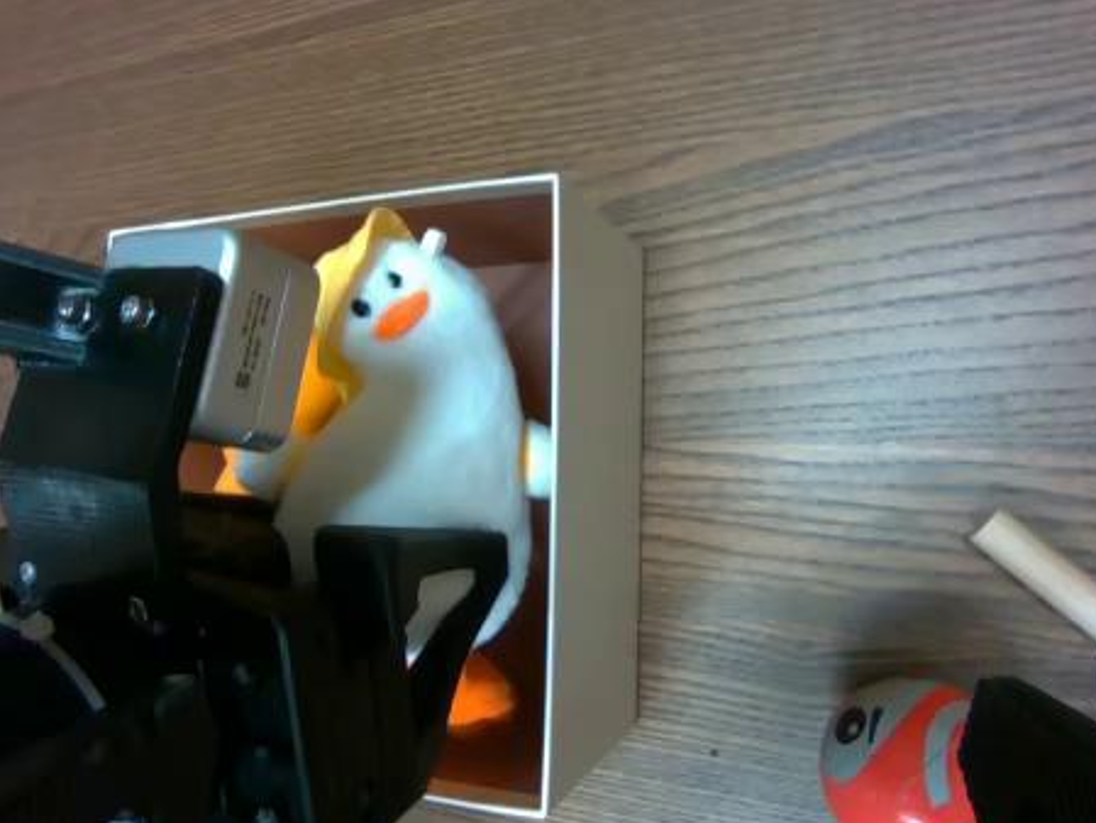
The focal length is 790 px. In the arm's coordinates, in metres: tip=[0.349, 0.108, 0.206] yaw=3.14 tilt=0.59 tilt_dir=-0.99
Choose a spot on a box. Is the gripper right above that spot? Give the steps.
Box: pixel (599, 482)
Spot straight below the gripper: (775, 555)
Offset right in the image ≈ -0.053 m
Offset up in the image ≈ 0.027 m
Image right, in the arm's axes = (cos(yaw), sin(yaw)) = (cos(3.14), sin(3.14)) = (-1.000, 0.002)
Image up, in the arm's axes = (-sin(yaw), cos(yaw)) = (-0.002, -1.000)
Move = offset right * image right + offset up * image up = -0.053 * (-1.000, 0.002) + 0.027 * (-0.002, -1.000) = (0.053, -0.027) m
Goal = tip + move = (0.349, 0.108) + (0.053, -0.027) = (0.402, 0.081) m
Length of the move = sqrt(0.053^2 + (-0.027)^2) = 0.059 m
Lined up (within 0.02 m)? 0.059 >= 0.02, so no
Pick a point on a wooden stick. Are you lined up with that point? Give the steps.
Wooden stick: pixel (1048, 582)
Spot straight below the gripper: (775, 555)
Offset right in the image ≈ 0.087 m
Offset up in the image ≈ -0.004 m
Image right, in the arm's axes = (cos(yaw), sin(yaw)) = (cos(3.14), sin(3.14)) = (-1.000, 0.002)
Image up, in the arm's axes = (-sin(yaw), cos(yaw)) = (-0.002, -1.000)
Move = offset right * image right + offset up * image up = 0.087 * (-1.000, 0.002) + (-0.004) * (-0.002, -1.000) = (-0.087, 0.004) m
Goal = tip + move = (0.349, 0.108) + (-0.087, 0.004) = (0.262, 0.112) m
Length of the move = sqrt((-0.087)^2 + 0.004^2) = 0.087 m
Lined up (within 0.02 m)? 0.087 >= 0.02, so no
